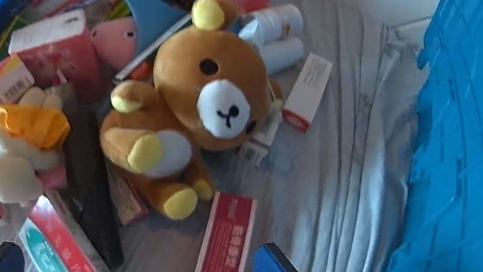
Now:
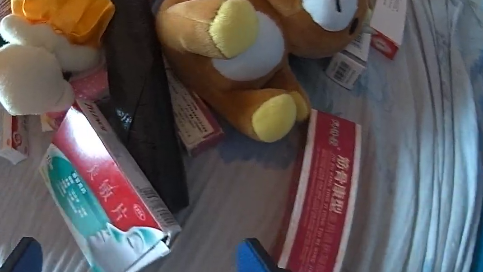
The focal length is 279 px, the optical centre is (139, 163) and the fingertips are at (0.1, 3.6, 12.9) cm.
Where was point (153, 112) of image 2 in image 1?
[97, 201]
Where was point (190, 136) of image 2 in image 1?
[125, 214]
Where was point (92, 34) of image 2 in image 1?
[55, 144]
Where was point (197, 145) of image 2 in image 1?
[130, 221]
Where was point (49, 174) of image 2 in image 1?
[27, 240]
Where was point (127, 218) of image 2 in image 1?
out of view
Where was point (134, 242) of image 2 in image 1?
out of view
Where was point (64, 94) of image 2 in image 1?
[37, 188]
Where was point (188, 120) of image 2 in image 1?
[124, 203]
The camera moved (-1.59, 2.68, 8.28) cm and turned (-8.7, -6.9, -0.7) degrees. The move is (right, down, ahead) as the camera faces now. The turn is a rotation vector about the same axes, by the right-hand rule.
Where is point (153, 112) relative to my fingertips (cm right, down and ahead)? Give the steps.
Same point in image 1: (97, 201)
Lens distortion: small
Without the rotation = (97, 201) rotated by (8.7, 6.9, 0.7) degrees = (131, 158)
Disparity in y = 158 − 112 = 46 px
Pixels from centre = 158 − 163 = -5 px
Depth = (focal length × move down − pixels from centre × move ahead) ÷ disparity = (279 × 2.68 − (-5) × 8.28) ÷ 46 = (747.72 − (-41.4)) ÷ 46 = 789.12 ÷ 46 = 17.2 cm
Right of the camera = (x − centre x) × depth ÷ focal length = (153 − 139) × 17.2 ÷ 279 = 0.9 cm
Down from the camera = (y − centre y) × depth ÷ focal length = (112 − 163) × 17.2 ÷ 279 = -3.1 cm
Offset = (right, down, depth) − fingertips = (0.9, -3.1, 17.2) − (0.1, 3.6, 12.9) = (0.8, -6.7, 4.3) cm
Would the fingertips close on that exact spot? no
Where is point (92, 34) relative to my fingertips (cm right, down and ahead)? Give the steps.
Same point in image 1: (55, 144)
Lens distortion: too large to triangulate
Depth by eye ≈ 16.0 cm
Right of the camera ≈ -2.9 cm
Down from the camera ≈ -8.1 cm
Offset = (right, down, depth) − fingertips = (-2.9, -8.1, 16.0) − (0.1, 3.6, 12.9) = (-3.0, -11.7, 3.1) cm
Would the fingertips close on that exact spot? no
